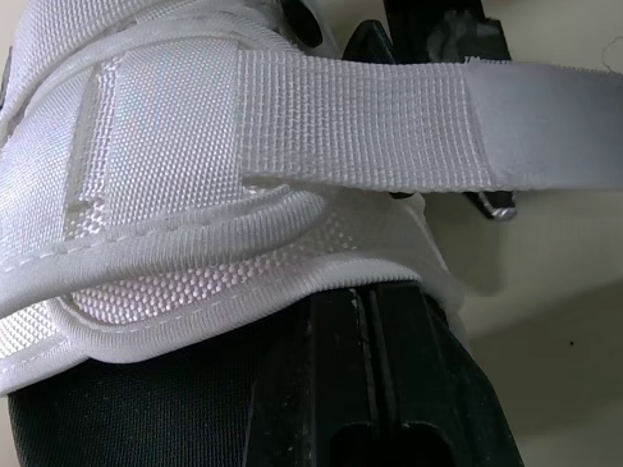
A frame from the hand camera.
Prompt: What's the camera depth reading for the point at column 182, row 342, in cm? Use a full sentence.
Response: From where the picture was taken, the point at column 182, row 342 is about 7.9 cm away.

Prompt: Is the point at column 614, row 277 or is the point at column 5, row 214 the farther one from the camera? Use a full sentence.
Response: Of the two, the point at column 614, row 277 and the point at column 5, row 214, the farther is the point at column 614, row 277.

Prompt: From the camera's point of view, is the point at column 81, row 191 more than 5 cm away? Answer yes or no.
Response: Yes

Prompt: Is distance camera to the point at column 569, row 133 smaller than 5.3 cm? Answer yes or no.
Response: No

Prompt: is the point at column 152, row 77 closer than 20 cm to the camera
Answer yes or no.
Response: Yes

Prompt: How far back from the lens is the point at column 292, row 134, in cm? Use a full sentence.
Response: The distance between the lens and the point at column 292, row 134 is 7.3 cm.

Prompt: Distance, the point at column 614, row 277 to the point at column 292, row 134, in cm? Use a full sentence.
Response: The segment joining the point at column 614, row 277 and the point at column 292, row 134 has a length of 9.2 cm.

